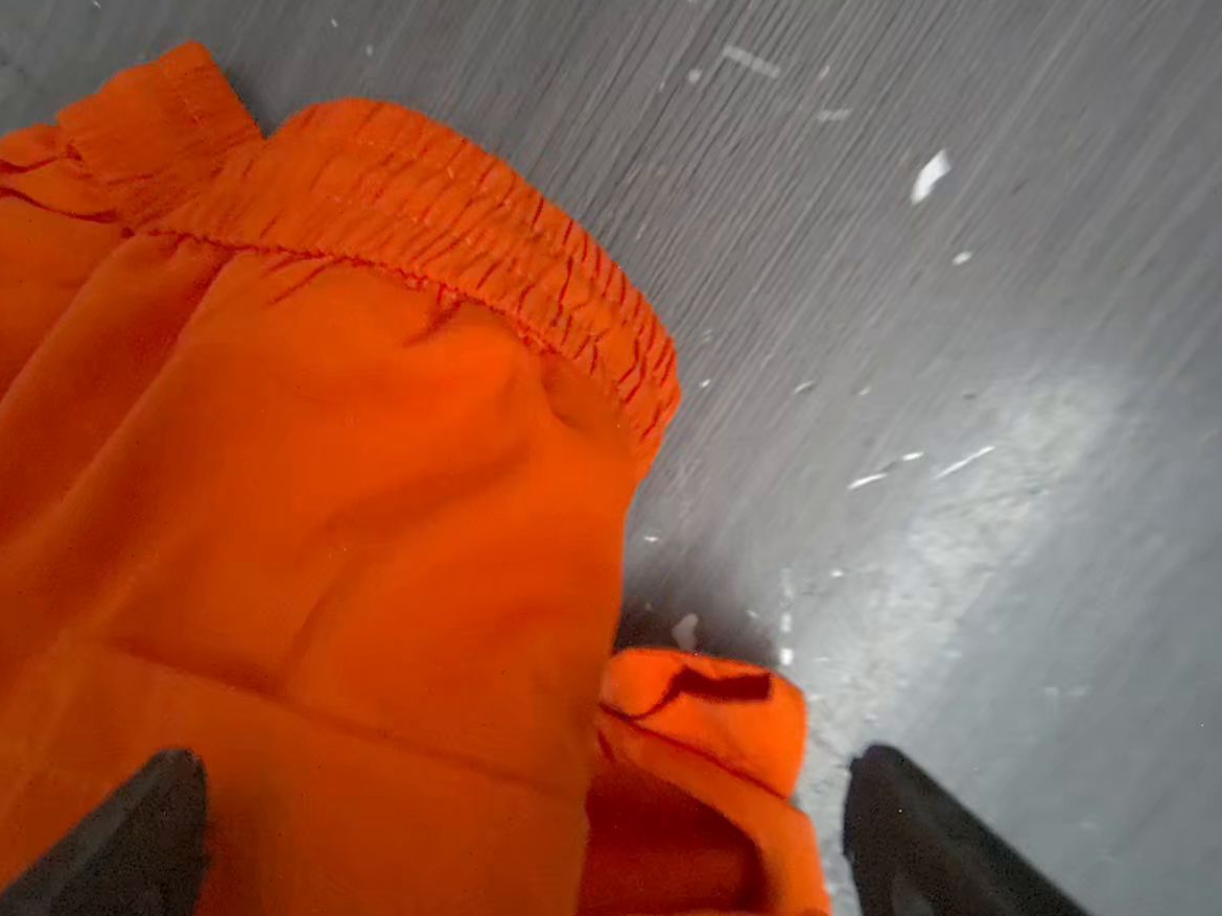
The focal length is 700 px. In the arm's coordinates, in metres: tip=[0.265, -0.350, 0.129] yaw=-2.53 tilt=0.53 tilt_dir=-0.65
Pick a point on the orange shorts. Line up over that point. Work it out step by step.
Orange shorts: pixel (281, 386)
Where the gripper would land: (577, 588)
Gap right in the image: about -0.050 m
Gap up in the image: about 0.054 m
Image right, in the arm's axes = (cos(yaw), sin(yaw)) = (cos(-2.53), sin(-2.53)) = (-0.819, -0.574)
Image up, in the arm's axes = (-sin(yaw), cos(yaw)) = (0.574, -0.819)
Move = gap right * image right + gap up * image up = -0.050 * (-0.819, -0.574) + 0.054 * (0.574, -0.819) = (0.072, -0.016) m
Goal = tip + move = (0.265, -0.350) + (0.072, -0.016) = (0.337, -0.366) m
Distance to move = sqrt(0.072^2 + (-0.016)^2) = 0.074 m
Lined up before the move (within 0.02 m)? 0.074 >= 0.02, so no
